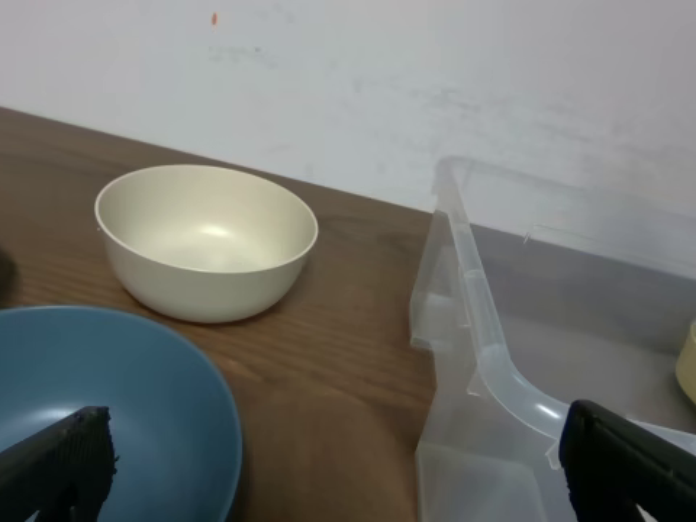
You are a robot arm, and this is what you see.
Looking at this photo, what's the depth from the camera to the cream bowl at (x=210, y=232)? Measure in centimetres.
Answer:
44.7
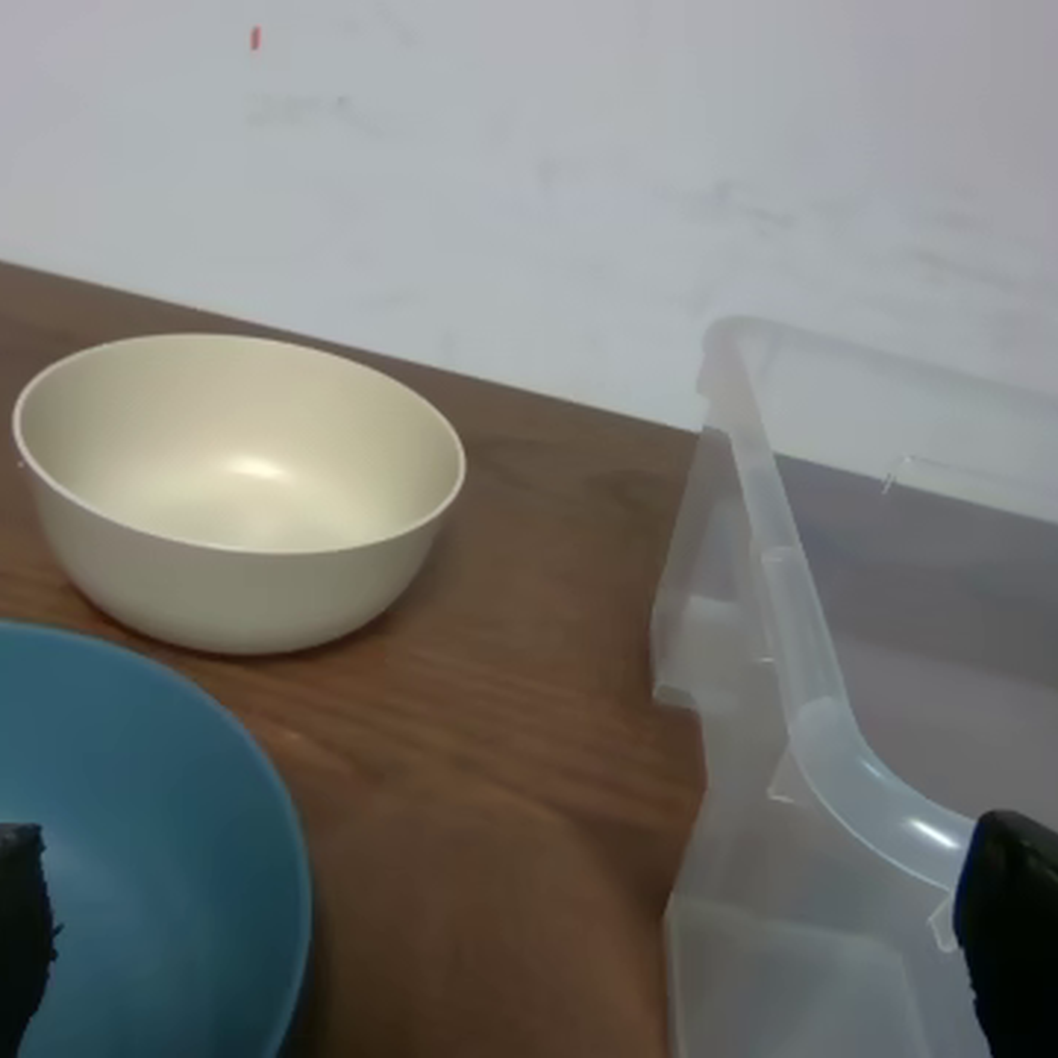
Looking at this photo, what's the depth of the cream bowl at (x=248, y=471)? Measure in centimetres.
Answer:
44.7
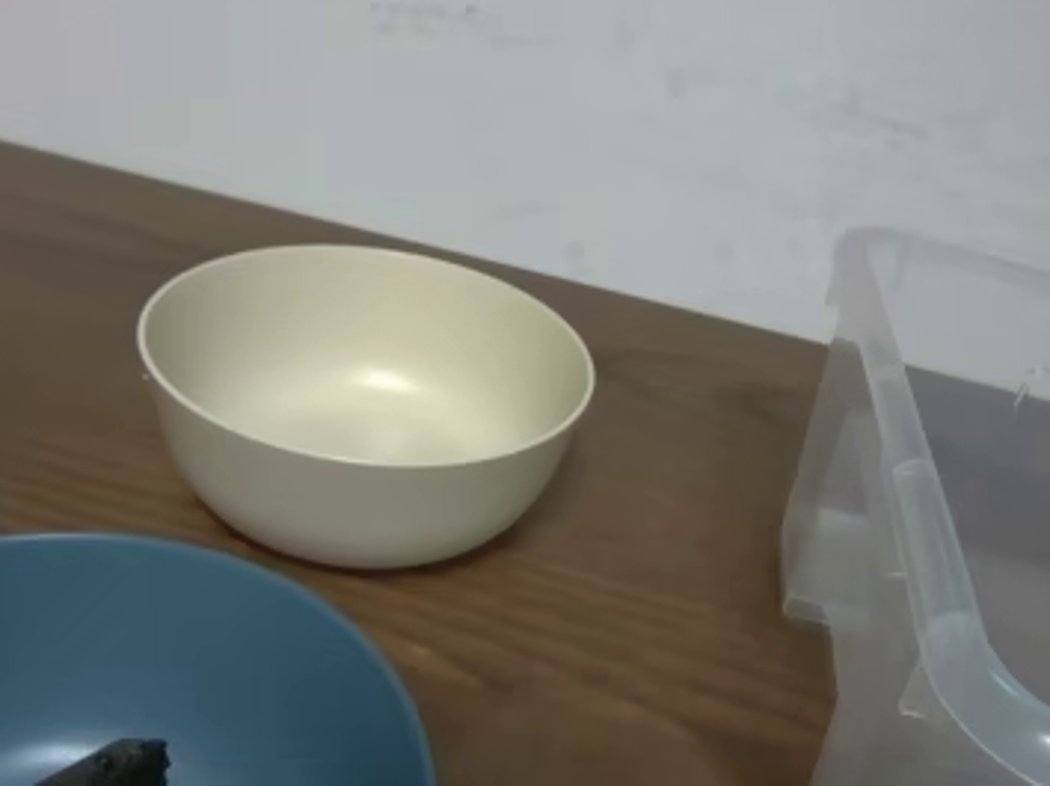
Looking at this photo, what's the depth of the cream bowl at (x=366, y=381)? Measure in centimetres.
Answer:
44.6
